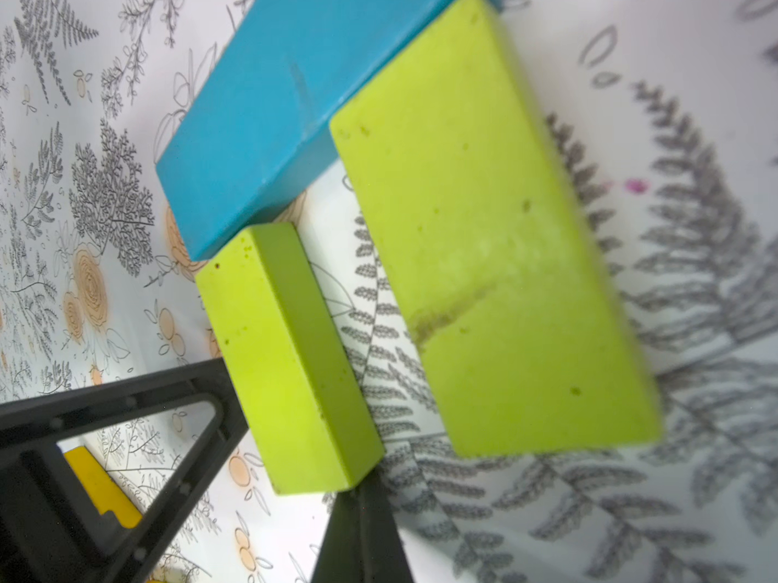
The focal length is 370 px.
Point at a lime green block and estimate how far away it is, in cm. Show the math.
Location: (509, 302)
Opposite edges: (402, 52), (568, 448)
Span in pixels = sqrt((568 - 402)**2 + (448 - 52)**2) = 429 px
Actual span ~ 5.9 cm
Depth = focal length * actual span / span in pixels = 370 * 5.9 / 429 = 5.1 cm
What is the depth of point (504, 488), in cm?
7.4
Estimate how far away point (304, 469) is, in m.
0.088
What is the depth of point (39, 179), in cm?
21.0
